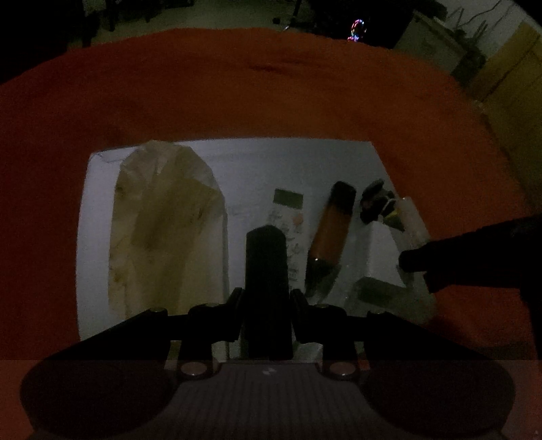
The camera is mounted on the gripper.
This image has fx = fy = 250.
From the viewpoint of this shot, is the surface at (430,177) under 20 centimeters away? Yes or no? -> no
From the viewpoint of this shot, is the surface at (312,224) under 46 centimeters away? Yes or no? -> yes
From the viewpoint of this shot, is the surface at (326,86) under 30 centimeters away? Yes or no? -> no
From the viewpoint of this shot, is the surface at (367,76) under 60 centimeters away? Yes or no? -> yes
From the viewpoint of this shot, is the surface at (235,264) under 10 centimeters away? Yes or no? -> no
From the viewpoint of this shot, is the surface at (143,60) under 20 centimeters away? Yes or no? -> no
